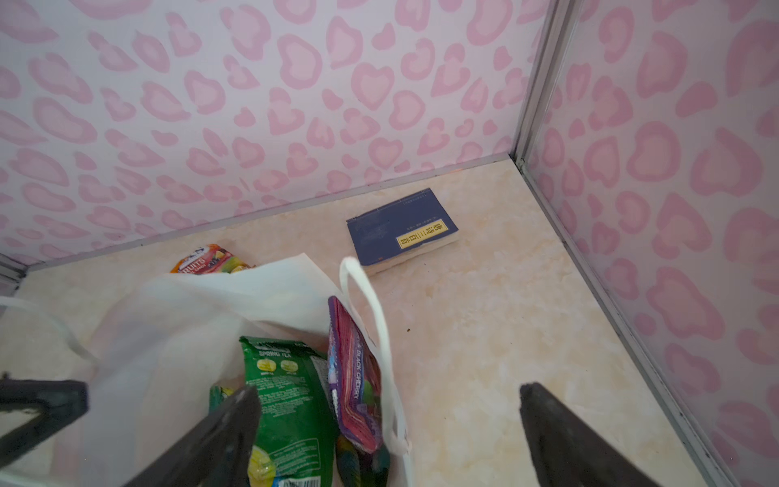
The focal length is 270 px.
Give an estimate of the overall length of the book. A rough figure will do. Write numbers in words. one hundred eighty-three millimetres
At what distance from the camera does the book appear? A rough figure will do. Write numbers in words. five hundred fourteen millimetres
